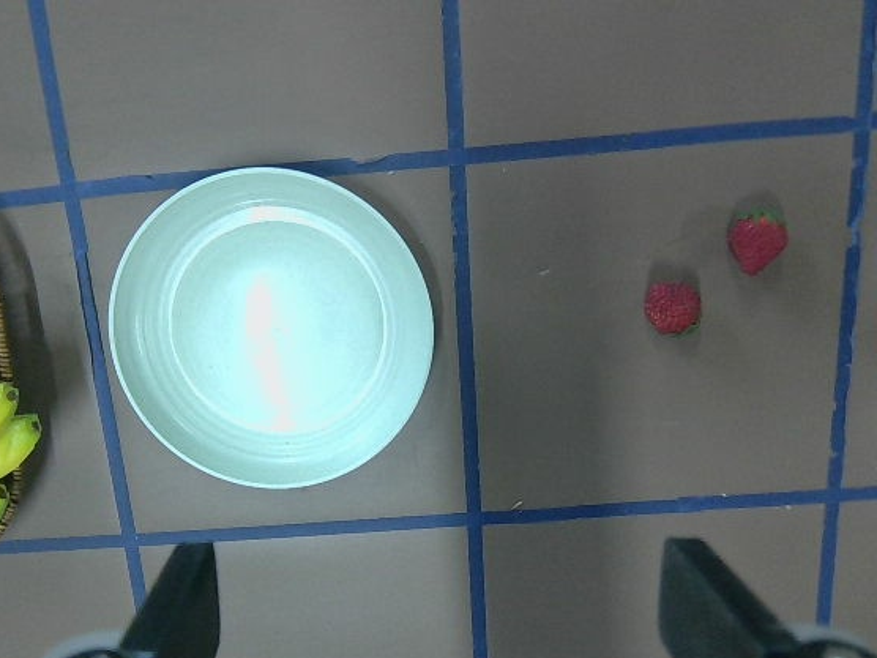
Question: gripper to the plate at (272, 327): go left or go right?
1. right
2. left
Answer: 2. left

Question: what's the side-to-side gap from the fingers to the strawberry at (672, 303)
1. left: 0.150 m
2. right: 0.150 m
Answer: 2. right: 0.150 m

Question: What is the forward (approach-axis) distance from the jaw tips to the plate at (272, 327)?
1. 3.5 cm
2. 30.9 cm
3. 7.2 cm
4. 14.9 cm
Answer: 2. 30.9 cm

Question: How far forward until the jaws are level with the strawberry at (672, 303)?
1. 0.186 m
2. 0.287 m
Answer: 2. 0.287 m

